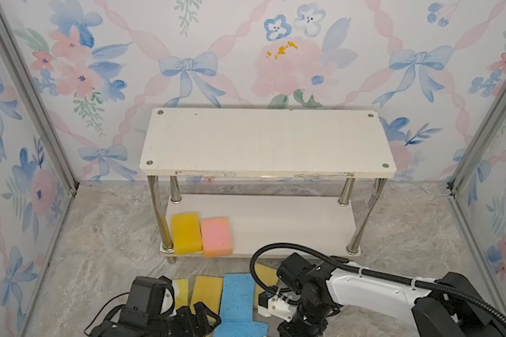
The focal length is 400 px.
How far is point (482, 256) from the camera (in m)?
1.125
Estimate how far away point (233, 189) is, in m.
1.219
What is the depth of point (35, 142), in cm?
107.9
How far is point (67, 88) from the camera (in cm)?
101.8
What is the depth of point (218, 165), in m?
0.782
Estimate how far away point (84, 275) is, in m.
1.027
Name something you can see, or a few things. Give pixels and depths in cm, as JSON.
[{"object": "yellow sponge", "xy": [187, 238], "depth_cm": 98.7}, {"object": "white two-tier shelf", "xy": [307, 171], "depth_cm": 77.4}]
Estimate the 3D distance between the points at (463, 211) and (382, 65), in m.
0.547
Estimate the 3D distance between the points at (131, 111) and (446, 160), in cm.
92.8
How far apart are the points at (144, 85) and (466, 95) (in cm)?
82.8
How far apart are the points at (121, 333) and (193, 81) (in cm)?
66.3
